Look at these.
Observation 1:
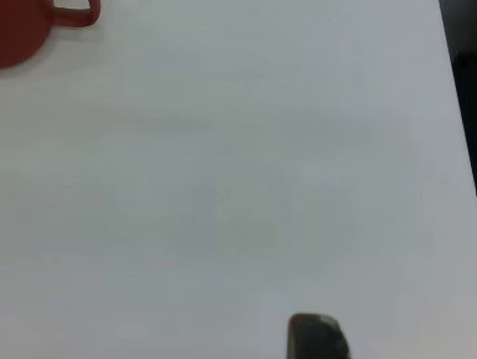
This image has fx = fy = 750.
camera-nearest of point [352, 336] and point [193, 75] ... point [352, 336]
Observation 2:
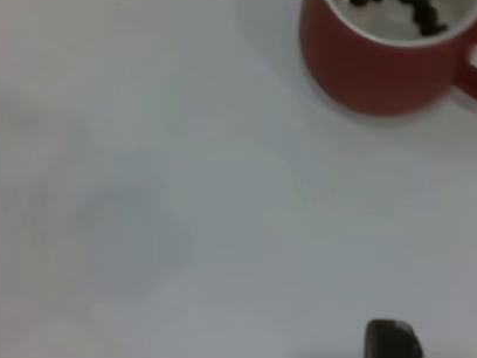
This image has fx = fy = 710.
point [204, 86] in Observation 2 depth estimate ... 40.5 centimeters
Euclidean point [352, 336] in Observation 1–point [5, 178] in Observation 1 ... 24.8 centimeters
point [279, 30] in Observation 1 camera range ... 58.8 centimeters
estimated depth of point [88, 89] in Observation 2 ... 40.7 centimeters
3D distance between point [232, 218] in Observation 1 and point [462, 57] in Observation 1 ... 43.0 centimeters
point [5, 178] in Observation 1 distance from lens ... 49.8 centimeters
